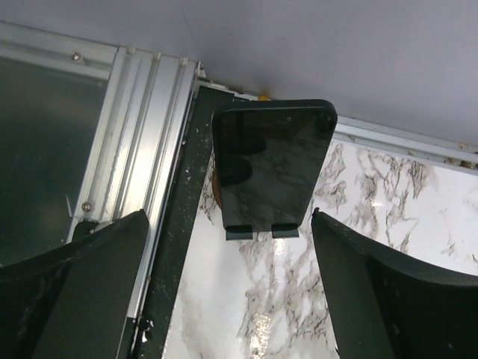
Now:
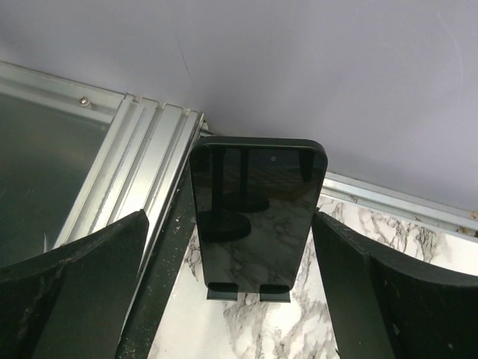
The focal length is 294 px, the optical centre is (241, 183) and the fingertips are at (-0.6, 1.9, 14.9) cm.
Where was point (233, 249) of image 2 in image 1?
[238, 192]
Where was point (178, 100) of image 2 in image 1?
[175, 50]
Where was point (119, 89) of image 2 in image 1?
[110, 40]
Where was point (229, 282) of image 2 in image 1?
[243, 224]
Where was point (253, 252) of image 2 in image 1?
[257, 193]
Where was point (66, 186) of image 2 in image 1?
[76, 147]
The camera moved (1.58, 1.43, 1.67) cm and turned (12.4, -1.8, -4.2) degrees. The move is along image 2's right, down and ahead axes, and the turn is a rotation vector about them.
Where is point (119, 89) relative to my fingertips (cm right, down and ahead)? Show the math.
Match in image 1: (110, 40)
Lens distortion: small
Without the rotation = (110, 40) rotated by (-12.4, 1.8, 4.2) degrees = (138, 106)
Disparity in x = 138 - 119 = 19 px
Pixels from centre = 138 - 241 = -103 px
Depth = (focal length * move right - pixels from centre * move ahead) / disparity = (294 * 1.58 - (-103) * 1.67) / 19 = (464.52 - (-172.01)) / 19 = 636.53 / 19 = 33.5 cm
Right of the camera = (x - centre x) * depth / focal length = (119 - 241) * 33.5 / 294 = -13.9 cm
Down from the camera = (y - centre y) * depth / focal length = (89 - 183) * 33.5 / 294 = -10.7 cm
From the fingertips = (right, down, depth) - fingertips = (-13.9, -10.7, 33.5) - (-0.6, 1.9, 14.9) = (-13.3, -12.6, 18.6) cm
Between the fingers? no
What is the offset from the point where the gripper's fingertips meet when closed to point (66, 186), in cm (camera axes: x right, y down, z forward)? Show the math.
Match in image 1: (76, 147)
Lens distortion: small
Without the rotation = (76, 147) rotated by (-12.4, 1.8, 4.2) degrees = (90, 200)
Disparity in x = 90 - 66 = 24 px
Pixels from centre = 90 - 241 = -151 px
Depth = (focal length * move right - pixels from centre * move ahead) / disparity = (294 * 1.58 - (-151) * 1.67) / 24 = (464.52 - (-252.17)) / 24 = 716.69 / 24 = 29.9 cm
Right of the camera ≈ -18.0 cm
Down from the camera ≈ 0.4 cm
From the fingertips = (right, down, depth) - fingertips = (-18.0, 0.4, 29.9) - (-0.6, 1.9, 14.9) = (-17.4, -1.5, 15.0) cm
Between the fingers? no
